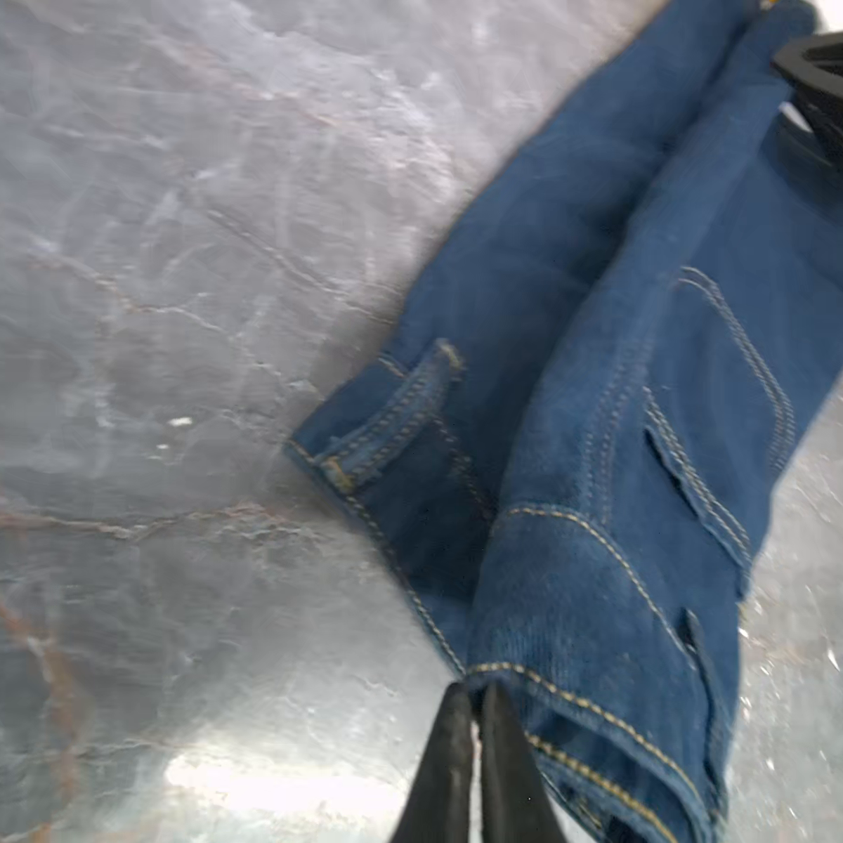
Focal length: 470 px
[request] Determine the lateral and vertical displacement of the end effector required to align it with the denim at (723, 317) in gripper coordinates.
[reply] 13.5 centimetres to the right, 2.1 centimetres up
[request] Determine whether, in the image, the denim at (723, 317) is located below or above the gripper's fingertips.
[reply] above
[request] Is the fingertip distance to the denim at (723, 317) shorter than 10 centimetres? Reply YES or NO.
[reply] NO
